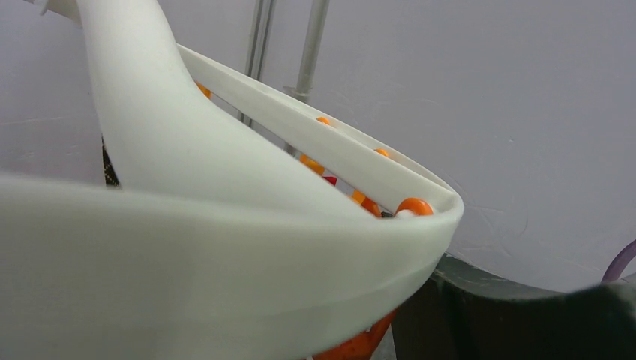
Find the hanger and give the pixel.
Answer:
[226, 256]

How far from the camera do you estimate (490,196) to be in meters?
0.555

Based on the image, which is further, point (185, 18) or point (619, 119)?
point (185, 18)

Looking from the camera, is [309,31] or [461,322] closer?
[461,322]

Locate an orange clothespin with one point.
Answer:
(414, 206)

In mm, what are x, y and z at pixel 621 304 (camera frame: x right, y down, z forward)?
(31, 13, 33)

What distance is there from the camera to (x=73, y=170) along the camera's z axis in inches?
20.02

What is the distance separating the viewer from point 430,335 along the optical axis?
0.259 ft

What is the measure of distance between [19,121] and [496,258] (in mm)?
759

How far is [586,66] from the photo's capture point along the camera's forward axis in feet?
1.469

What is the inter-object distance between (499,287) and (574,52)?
0.536 m

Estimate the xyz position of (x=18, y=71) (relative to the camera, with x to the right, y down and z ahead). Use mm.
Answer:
(-381, -137, 402)

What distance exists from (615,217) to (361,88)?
0.452 m

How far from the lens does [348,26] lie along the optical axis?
600 millimetres

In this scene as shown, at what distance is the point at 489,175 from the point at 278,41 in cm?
49.1

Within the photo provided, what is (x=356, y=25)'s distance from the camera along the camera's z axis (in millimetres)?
592

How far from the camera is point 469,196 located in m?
0.572

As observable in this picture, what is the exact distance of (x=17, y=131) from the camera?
0.427 meters

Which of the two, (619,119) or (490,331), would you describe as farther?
(619,119)
